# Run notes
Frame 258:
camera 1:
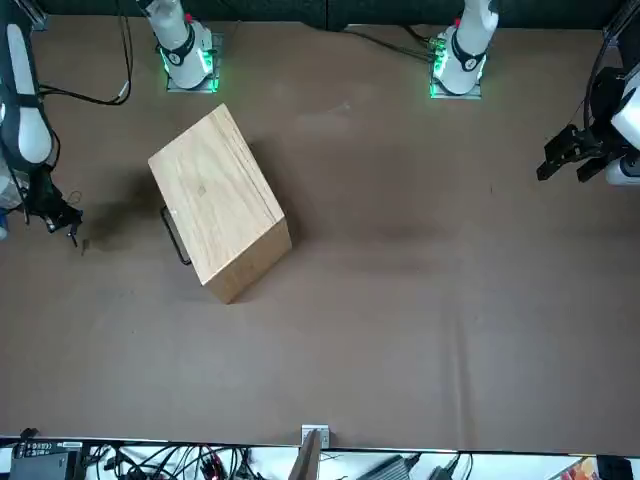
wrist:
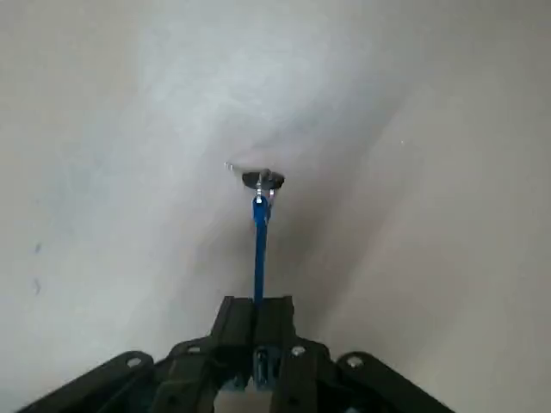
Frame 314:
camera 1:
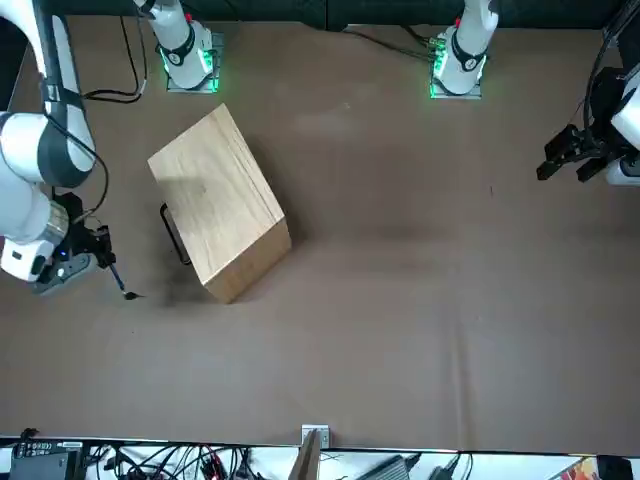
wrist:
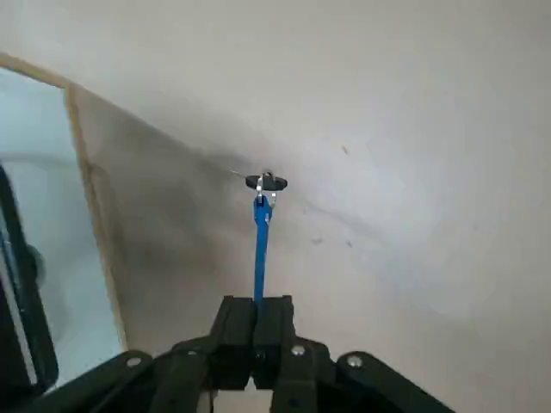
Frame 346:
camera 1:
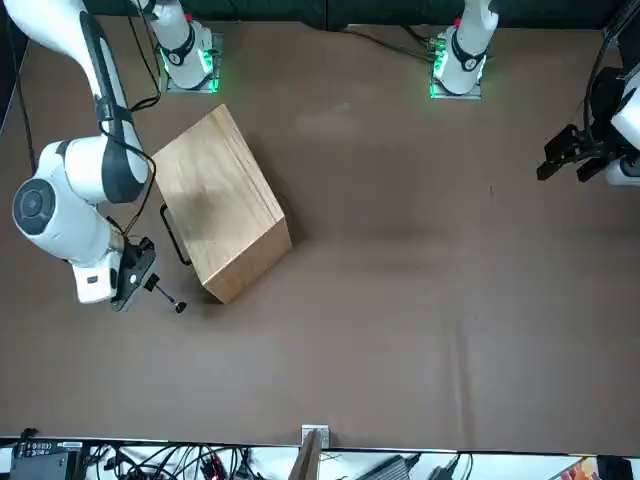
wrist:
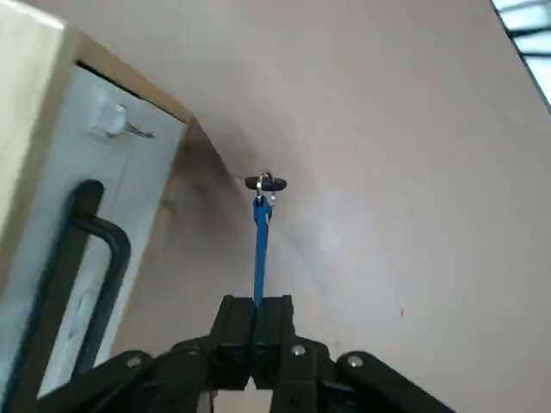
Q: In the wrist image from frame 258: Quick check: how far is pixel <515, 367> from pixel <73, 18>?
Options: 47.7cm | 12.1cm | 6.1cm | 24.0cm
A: 47.7cm
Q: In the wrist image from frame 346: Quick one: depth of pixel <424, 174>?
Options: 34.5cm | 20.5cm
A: 34.5cm
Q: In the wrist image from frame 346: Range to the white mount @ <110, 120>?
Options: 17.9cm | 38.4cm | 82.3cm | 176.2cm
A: 17.9cm
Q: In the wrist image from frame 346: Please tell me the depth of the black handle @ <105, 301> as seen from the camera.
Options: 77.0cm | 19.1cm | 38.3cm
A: 19.1cm
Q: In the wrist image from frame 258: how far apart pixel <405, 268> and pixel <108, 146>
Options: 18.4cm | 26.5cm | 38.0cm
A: 26.5cm
